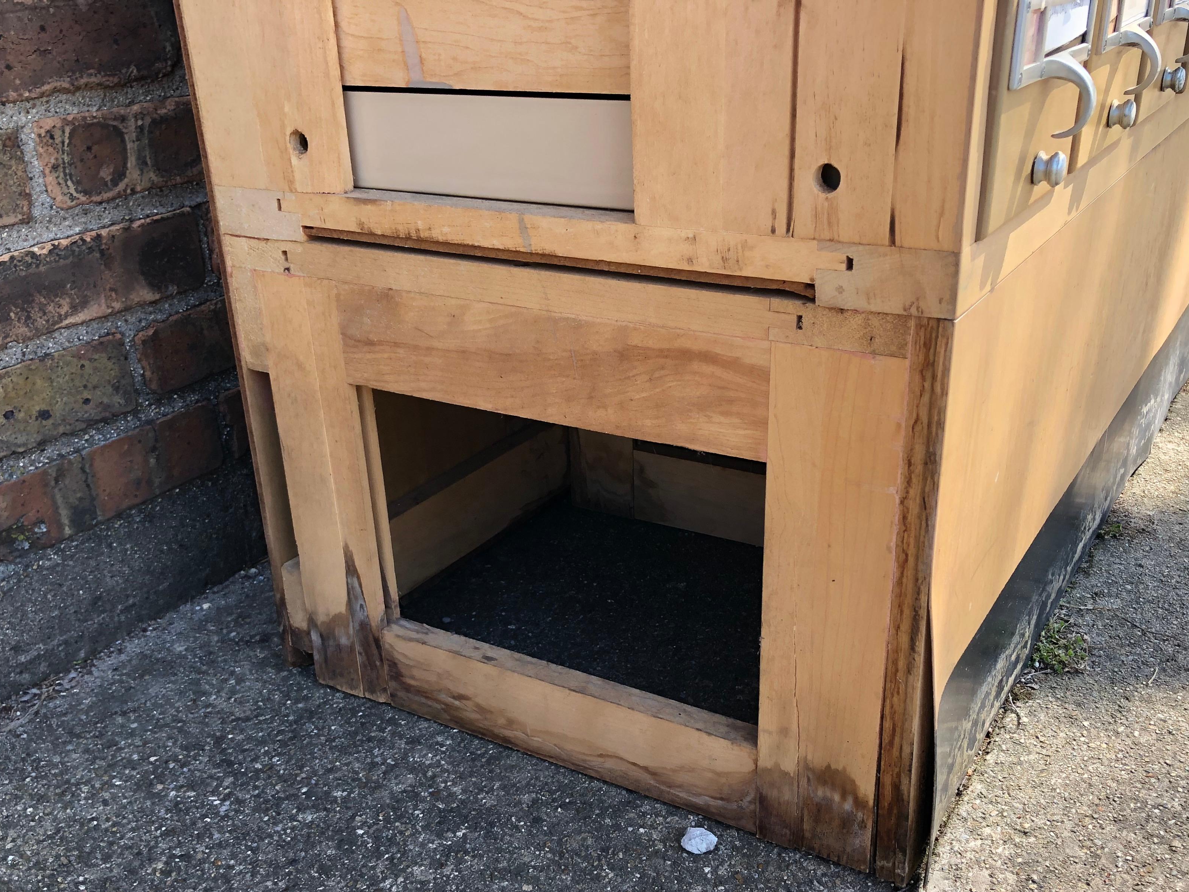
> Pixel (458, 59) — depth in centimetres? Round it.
103
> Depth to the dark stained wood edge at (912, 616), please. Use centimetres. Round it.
101
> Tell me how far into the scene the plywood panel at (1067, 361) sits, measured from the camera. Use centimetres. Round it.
117
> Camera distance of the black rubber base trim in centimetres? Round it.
130
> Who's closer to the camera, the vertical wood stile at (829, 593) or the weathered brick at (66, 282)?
vertical wood stile
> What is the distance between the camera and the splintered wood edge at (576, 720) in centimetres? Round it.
116
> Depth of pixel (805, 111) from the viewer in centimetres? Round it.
93
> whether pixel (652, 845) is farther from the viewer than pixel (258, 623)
Nope
